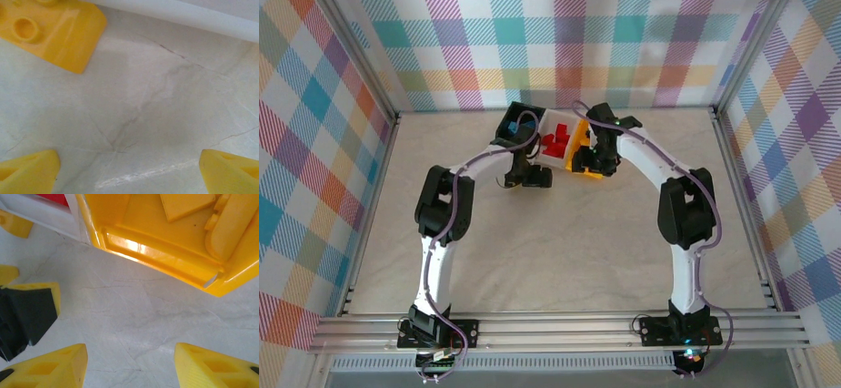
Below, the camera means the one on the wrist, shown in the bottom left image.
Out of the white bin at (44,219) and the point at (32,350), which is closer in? Looks like the white bin at (44,219).
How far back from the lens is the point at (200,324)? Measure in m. The camera is 0.166 m from the point at (200,324).
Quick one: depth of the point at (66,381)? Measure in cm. Looks like 6.5 cm.
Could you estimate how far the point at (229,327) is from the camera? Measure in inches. 6.2 in.
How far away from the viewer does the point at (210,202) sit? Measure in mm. Close to 124 mm.
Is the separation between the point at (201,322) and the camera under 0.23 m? Yep.
